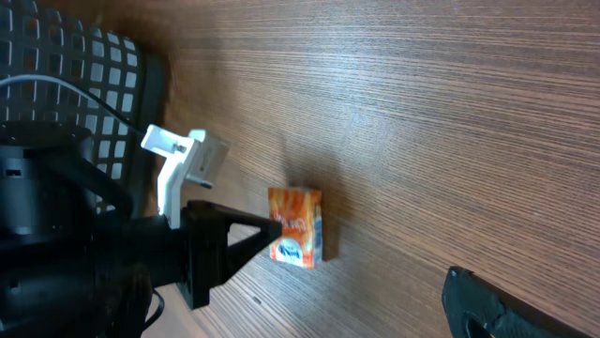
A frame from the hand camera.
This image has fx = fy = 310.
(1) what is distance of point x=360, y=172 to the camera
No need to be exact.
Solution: 11 in
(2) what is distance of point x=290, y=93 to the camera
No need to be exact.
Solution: 13 in
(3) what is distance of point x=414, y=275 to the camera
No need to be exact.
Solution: 10 in
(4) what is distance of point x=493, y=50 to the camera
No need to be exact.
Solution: 8 in
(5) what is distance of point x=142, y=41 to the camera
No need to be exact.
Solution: 20 in
